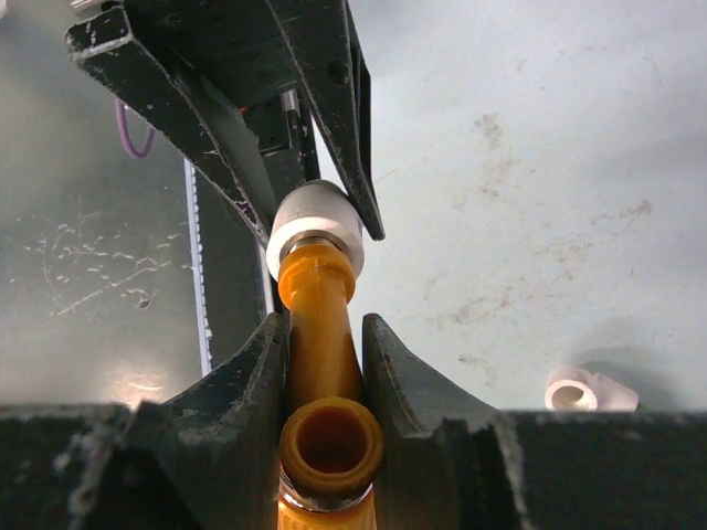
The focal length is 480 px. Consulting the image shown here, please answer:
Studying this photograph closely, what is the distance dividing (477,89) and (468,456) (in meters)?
0.464

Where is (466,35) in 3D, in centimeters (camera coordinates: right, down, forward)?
(11.0, -22.4, 46.8)

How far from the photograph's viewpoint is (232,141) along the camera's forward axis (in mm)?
187

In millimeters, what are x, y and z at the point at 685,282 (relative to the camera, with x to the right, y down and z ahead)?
(261, 14, 386)

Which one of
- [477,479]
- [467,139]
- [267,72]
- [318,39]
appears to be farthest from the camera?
[467,139]

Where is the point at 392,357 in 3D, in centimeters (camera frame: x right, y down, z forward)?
(0.8, 2.0, 10.5)

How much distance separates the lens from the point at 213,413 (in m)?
0.074

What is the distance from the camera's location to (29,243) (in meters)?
0.525

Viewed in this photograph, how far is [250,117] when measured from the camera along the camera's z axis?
48.5 centimetres

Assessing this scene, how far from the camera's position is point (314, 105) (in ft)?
0.538

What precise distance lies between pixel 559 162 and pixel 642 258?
0.343 feet

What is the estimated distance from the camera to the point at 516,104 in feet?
1.457

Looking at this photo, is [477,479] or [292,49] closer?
[477,479]

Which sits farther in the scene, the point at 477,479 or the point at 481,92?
the point at 481,92

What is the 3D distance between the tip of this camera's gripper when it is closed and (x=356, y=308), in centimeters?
28.8

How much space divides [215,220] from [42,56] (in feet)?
1.161

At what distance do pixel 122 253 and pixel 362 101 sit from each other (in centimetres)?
38.4

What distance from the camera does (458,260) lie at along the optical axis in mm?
426

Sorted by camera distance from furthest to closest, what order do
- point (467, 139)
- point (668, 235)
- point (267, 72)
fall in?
point (467, 139) → point (668, 235) → point (267, 72)

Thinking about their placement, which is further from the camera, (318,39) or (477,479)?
(318,39)

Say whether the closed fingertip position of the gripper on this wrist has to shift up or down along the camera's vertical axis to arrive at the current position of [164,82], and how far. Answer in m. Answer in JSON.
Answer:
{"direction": "up", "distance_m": 0.075}

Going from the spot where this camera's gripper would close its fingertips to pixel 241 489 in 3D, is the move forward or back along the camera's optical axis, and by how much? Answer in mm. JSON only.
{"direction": "back", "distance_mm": 81}

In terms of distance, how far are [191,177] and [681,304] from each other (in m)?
0.460

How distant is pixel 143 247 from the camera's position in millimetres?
491

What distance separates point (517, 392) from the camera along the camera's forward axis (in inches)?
15.52

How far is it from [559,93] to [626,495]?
0.472 m

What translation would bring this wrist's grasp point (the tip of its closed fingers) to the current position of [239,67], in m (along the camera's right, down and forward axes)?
(-0.035, -0.094, 0.032)
